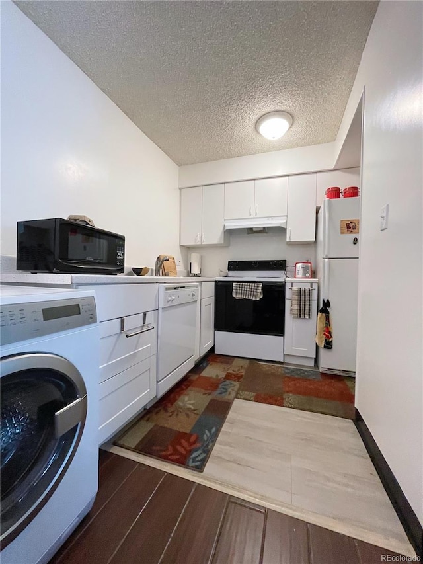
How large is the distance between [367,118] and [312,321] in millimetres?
1668

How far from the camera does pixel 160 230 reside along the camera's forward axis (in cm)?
262

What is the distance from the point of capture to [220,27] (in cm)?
132

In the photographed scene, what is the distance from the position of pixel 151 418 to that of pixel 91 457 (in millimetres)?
655

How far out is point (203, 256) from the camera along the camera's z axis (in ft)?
10.7

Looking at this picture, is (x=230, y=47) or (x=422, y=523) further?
(x=230, y=47)

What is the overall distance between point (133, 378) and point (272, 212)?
7.73 feet

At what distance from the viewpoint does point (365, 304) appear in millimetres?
1285

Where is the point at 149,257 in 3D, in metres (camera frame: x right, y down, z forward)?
(-0.69, -0.27, 2.42)

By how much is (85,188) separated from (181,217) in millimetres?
1531

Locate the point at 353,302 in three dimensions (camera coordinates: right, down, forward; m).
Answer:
(1.34, 0.19, 2.05)

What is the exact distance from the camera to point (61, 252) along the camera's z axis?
43.5 inches

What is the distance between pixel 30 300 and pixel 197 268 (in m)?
2.56

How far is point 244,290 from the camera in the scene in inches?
95.3

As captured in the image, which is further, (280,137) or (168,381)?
(280,137)

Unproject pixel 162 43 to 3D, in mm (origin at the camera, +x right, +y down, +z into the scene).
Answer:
(-315, -1544, 1414)

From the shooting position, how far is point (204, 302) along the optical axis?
7.47ft

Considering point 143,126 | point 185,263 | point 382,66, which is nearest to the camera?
point 382,66

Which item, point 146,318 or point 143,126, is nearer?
point 146,318

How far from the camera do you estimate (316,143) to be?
2.46 meters

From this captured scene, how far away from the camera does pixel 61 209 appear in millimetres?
1482

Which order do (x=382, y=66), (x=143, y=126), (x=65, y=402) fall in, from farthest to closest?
(x=143, y=126) → (x=382, y=66) → (x=65, y=402)

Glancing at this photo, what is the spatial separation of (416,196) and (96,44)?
2.05 metres
